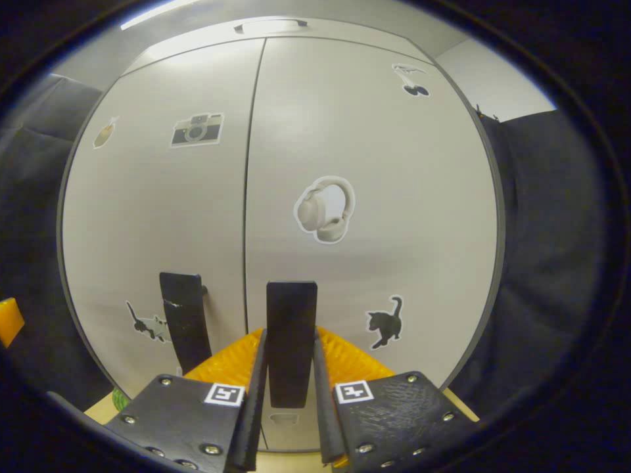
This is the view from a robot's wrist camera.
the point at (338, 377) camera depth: 8 centimeters
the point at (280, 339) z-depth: 12 centimeters
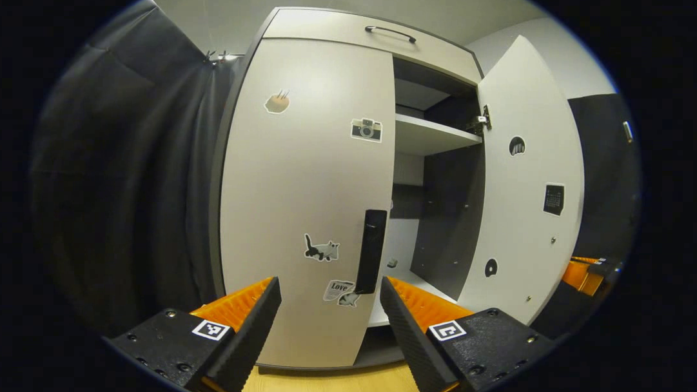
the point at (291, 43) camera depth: 26 centimeters
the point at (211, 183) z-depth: 25 centimeters
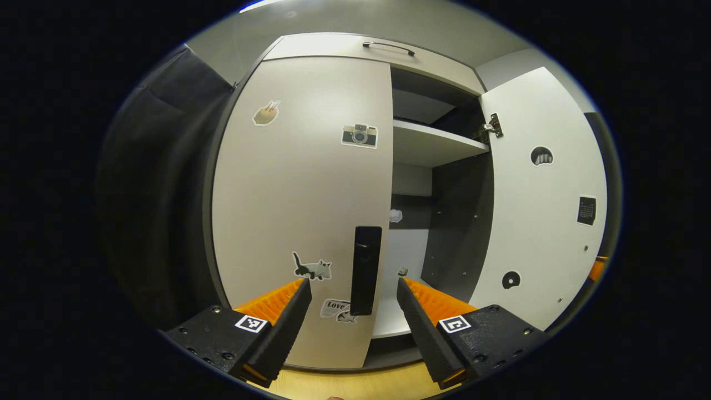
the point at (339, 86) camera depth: 22 centimeters
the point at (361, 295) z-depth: 19 centimeters
